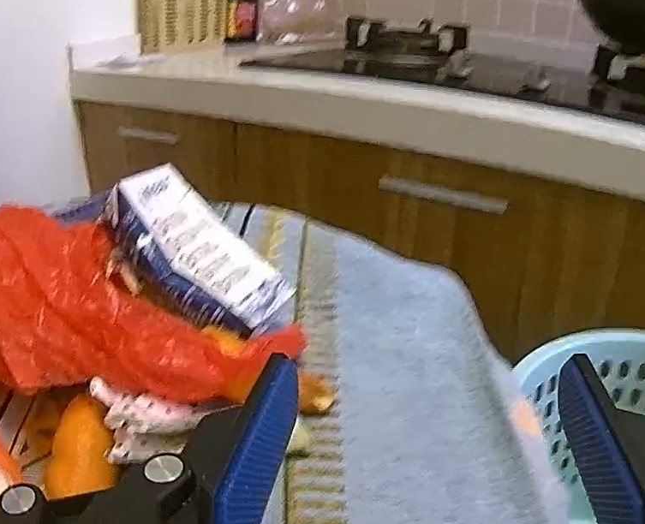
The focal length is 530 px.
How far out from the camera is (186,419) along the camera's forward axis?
0.818 feet

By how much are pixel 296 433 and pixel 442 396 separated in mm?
92

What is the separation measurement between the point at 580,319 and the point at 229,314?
15.64 inches

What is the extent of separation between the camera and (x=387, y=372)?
1.086 ft

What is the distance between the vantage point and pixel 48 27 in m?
0.76

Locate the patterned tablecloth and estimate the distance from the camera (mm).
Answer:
(401, 368), 335 mm

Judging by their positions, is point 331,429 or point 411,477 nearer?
point 411,477

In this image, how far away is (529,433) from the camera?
28.1 centimetres

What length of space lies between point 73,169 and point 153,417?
800mm

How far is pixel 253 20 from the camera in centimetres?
103.8

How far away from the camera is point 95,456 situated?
238 millimetres

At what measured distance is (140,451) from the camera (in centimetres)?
22.0

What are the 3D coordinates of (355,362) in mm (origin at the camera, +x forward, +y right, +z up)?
(341, 20, -66)

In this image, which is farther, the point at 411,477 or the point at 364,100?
the point at 364,100

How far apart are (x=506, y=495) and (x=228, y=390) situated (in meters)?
0.15

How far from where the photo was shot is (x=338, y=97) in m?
0.56

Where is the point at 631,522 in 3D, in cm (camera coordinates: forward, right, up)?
(6.2, 4.4, -4.0)

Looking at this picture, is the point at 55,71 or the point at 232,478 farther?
the point at 55,71
